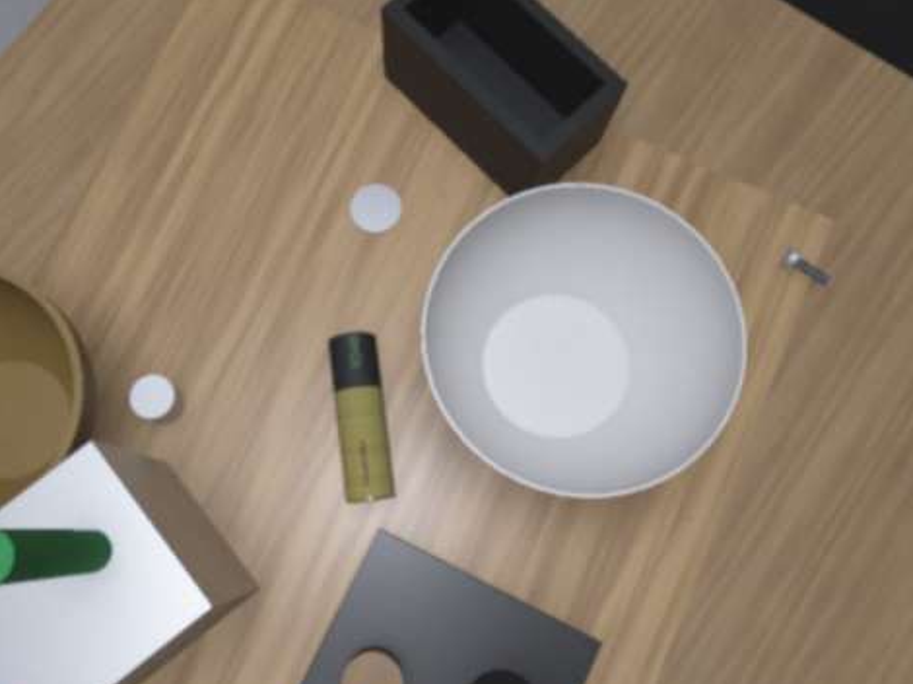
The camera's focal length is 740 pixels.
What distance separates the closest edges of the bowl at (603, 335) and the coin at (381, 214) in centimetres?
5.3
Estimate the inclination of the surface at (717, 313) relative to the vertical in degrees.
16
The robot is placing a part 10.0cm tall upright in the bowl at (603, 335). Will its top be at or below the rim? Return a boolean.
False
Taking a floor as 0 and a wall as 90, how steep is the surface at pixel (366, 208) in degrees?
0
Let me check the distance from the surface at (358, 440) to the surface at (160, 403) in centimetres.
8.5
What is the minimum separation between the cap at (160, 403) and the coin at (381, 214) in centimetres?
10.8
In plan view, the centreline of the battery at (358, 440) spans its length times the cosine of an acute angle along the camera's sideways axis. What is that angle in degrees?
82
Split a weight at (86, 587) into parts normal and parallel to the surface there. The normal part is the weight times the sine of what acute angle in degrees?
90
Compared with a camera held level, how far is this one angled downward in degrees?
75
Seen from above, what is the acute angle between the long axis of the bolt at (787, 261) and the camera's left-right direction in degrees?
34
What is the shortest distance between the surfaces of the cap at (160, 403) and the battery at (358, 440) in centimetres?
6.6
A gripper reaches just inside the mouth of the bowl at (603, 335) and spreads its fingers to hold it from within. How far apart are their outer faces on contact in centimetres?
11.7
